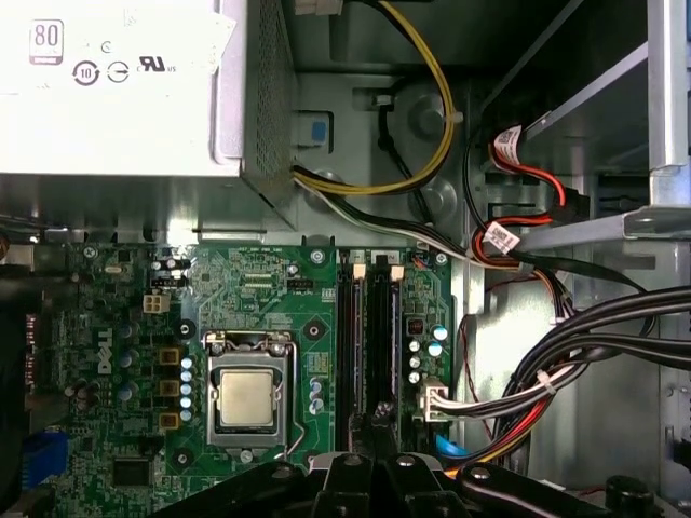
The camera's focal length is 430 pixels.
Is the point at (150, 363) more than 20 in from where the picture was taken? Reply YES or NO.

NO

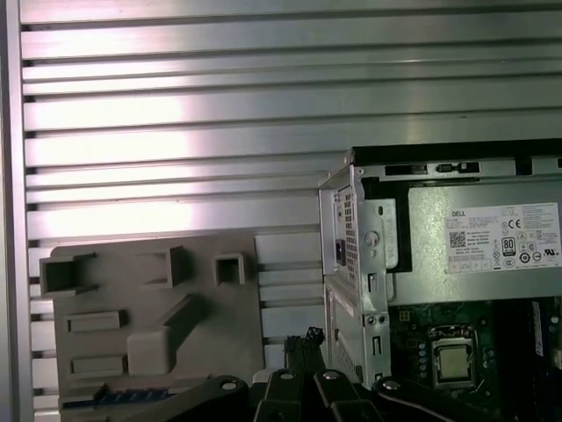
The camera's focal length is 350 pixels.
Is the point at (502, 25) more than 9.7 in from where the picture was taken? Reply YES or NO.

YES

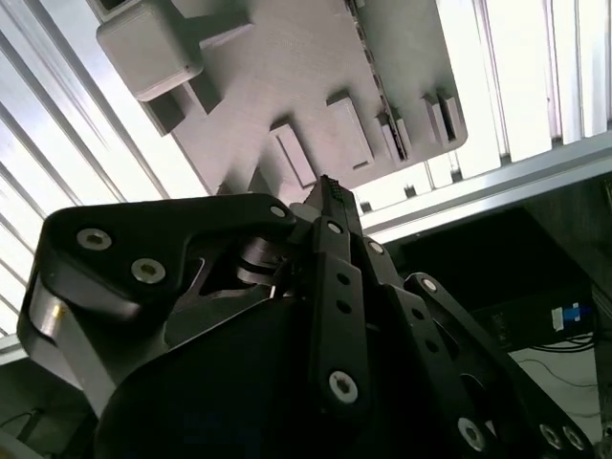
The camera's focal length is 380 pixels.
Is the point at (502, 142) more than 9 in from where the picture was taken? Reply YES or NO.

YES

